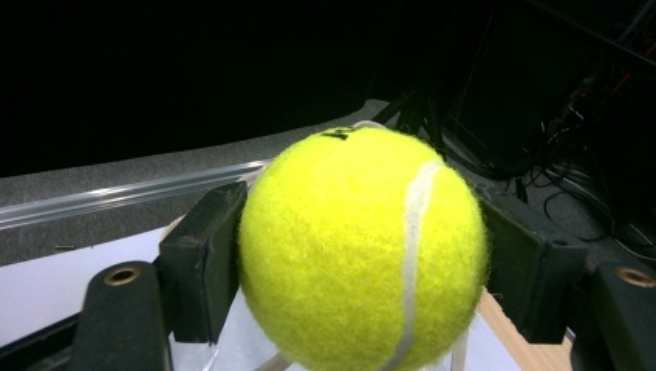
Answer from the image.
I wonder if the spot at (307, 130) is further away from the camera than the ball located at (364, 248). yes
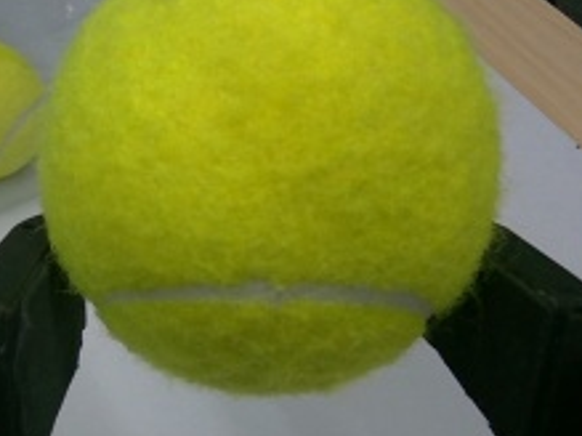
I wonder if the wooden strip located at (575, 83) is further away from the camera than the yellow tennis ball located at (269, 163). yes
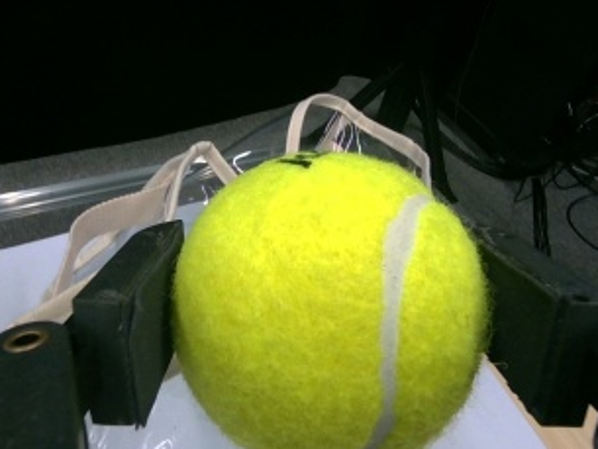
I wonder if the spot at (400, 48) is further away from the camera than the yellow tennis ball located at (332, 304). yes
